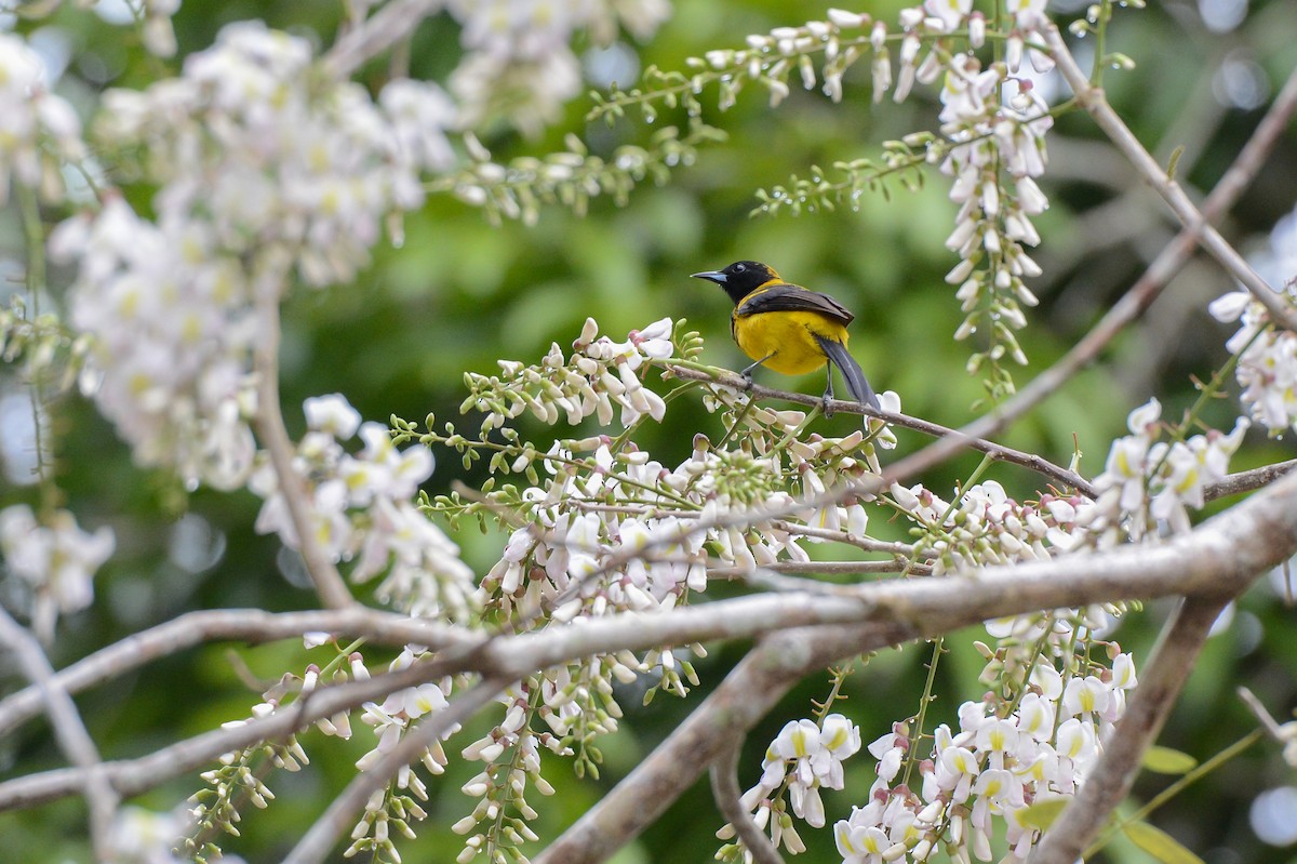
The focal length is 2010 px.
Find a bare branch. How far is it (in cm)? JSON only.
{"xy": [903, 423], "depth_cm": 173.3}
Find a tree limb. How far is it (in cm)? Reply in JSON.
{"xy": [1133, 732], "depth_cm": 139.2}
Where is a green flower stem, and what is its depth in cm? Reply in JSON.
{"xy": [1176, 787], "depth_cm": 140.1}
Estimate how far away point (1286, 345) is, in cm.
150.7
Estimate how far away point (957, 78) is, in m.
1.62
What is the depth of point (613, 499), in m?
1.70
